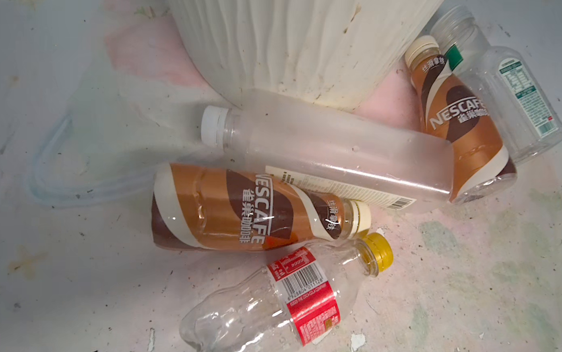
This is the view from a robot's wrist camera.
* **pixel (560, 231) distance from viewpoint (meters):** 0.269
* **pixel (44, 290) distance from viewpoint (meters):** 0.218
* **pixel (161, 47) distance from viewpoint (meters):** 0.292
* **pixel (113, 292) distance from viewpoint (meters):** 0.220
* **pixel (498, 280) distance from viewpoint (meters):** 0.245
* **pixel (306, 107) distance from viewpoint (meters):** 0.220
